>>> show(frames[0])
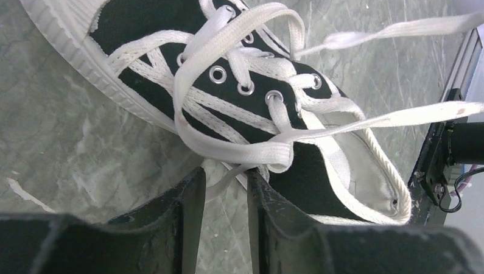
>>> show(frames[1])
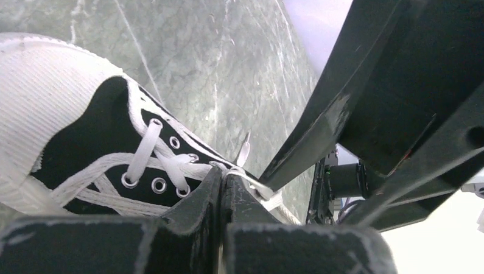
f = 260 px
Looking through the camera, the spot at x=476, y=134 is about 103 millimeters away.
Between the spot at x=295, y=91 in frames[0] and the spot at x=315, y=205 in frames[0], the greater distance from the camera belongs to the spot at x=315, y=205 in frames[0].
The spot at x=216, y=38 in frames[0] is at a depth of 111 millimeters.
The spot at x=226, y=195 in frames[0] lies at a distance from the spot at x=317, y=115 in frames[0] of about 88 millimeters.
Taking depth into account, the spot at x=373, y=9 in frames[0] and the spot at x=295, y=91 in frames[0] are 261 millimeters apart.
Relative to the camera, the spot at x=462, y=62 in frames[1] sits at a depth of 118 millimeters.
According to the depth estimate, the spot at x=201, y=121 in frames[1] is 262 millimeters from the camera.
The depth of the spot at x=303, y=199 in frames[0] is 146 millimeters.
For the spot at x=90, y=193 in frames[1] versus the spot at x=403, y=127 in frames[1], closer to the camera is the spot at x=90, y=193 in frames[1].
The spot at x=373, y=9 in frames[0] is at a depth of 312 millimeters.
